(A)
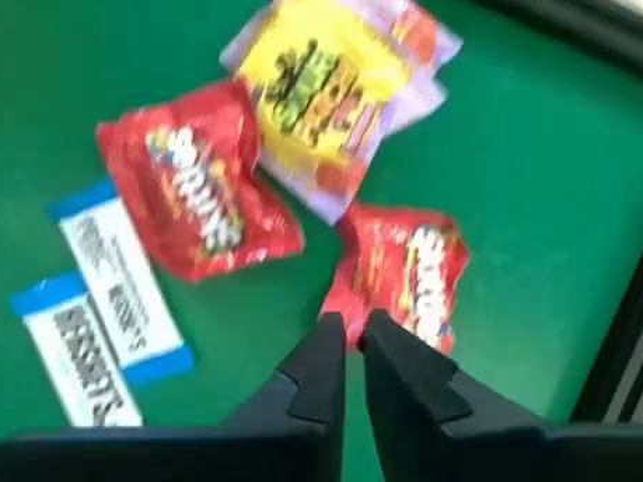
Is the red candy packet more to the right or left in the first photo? left
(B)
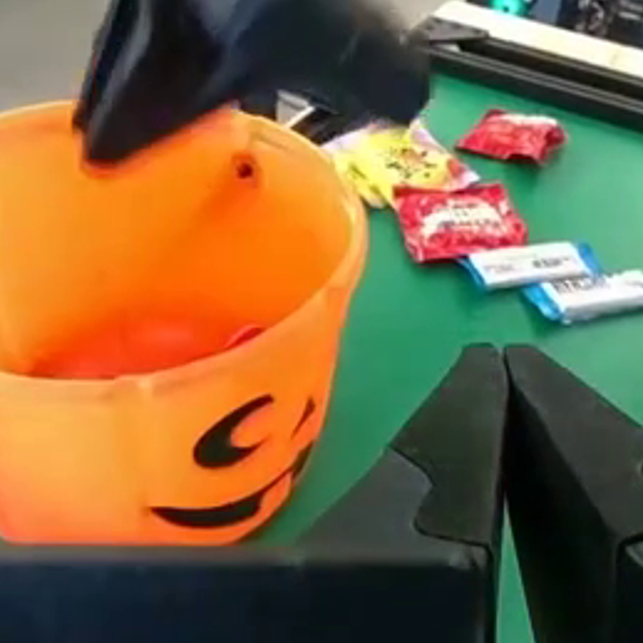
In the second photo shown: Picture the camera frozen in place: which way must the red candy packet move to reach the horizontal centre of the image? left
